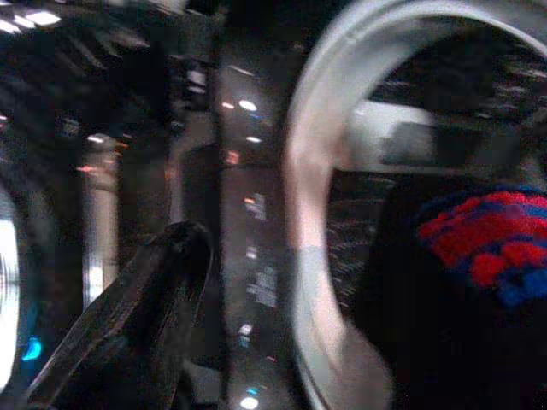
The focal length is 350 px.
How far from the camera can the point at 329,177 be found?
1.553ft

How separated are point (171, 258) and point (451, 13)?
26.3 centimetres

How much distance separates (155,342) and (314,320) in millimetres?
427

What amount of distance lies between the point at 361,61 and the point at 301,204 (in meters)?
0.184

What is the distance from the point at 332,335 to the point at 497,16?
0.403m

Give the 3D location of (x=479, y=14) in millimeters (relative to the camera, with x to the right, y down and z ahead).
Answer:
(128, -121, 217)

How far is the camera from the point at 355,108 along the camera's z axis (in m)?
0.445

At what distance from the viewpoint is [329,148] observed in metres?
0.455

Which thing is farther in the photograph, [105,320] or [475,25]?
[475,25]

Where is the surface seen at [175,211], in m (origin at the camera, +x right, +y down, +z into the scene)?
(-0.111, 0.007, 0.373)

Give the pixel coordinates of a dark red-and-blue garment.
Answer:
[479,248]

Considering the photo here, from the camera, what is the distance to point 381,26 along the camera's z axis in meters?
0.307

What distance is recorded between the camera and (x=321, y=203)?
47.0 cm

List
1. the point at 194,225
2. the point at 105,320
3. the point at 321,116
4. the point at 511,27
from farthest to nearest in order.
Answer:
the point at 321,116
the point at 511,27
the point at 194,225
the point at 105,320

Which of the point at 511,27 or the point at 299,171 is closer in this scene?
the point at 511,27

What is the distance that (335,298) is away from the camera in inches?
19.03

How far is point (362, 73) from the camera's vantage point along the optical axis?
38.1 centimetres

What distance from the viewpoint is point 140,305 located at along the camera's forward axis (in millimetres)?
63
